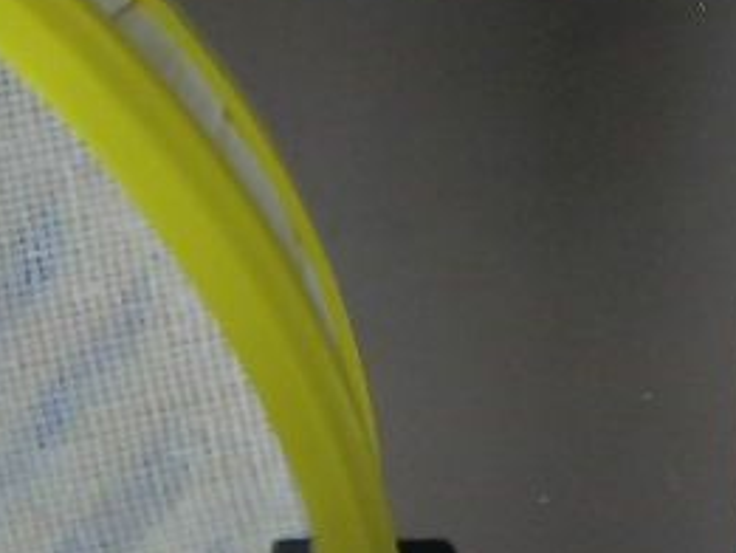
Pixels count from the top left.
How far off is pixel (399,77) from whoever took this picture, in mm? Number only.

406

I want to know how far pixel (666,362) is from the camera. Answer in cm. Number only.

44.8

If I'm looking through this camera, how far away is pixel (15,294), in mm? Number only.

148

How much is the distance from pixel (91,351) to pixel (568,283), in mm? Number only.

302

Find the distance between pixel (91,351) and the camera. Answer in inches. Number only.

5.9

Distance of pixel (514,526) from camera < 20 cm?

No.

